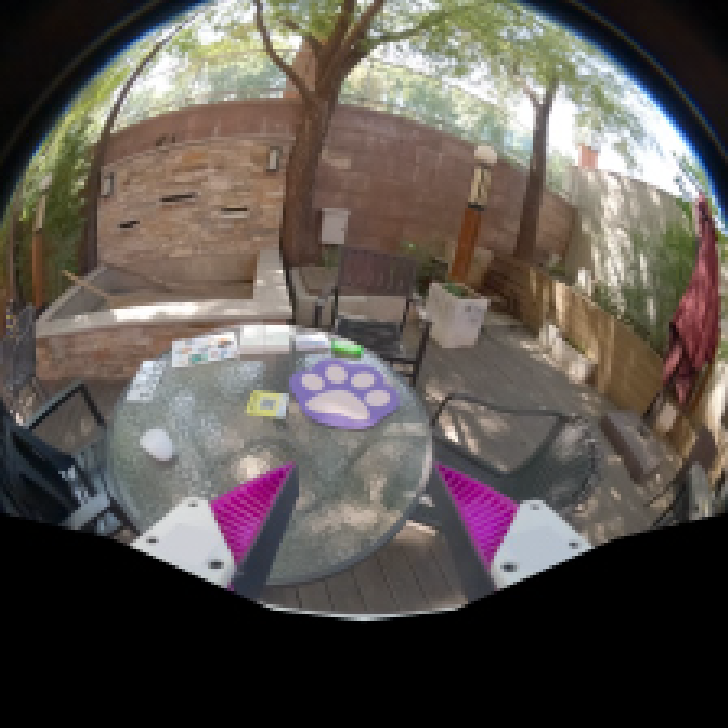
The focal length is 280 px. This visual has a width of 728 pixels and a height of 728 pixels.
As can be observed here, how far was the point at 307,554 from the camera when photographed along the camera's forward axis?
35.8 centimetres

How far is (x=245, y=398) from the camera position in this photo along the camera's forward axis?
629mm

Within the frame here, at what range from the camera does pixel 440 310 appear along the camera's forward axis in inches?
101.94

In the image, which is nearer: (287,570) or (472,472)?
(287,570)

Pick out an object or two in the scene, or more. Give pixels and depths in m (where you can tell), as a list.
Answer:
- yellow note (268,404): 0.627 m
- brick wall (196,196): 2.365 m
- planter (456,313): 2.439 m
- tree trunk (307,164): 2.488 m
- round glass table (310,489)

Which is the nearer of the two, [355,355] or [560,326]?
[355,355]

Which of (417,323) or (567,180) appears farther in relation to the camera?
(567,180)

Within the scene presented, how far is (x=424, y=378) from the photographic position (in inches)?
84.59

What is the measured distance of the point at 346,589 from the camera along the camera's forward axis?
83.5cm

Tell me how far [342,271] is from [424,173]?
2735 millimetres

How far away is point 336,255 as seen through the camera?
11.617ft

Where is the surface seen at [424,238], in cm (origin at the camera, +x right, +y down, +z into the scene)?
(87.9, -183.1, 385.4)

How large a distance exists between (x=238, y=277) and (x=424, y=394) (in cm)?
255.5

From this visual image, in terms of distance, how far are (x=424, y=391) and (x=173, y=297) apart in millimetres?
2723

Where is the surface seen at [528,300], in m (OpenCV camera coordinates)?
(2.386, -0.912, 3.586)

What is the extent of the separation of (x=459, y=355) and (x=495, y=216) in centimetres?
303.0

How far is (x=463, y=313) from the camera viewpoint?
2470mm

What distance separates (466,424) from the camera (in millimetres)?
1759
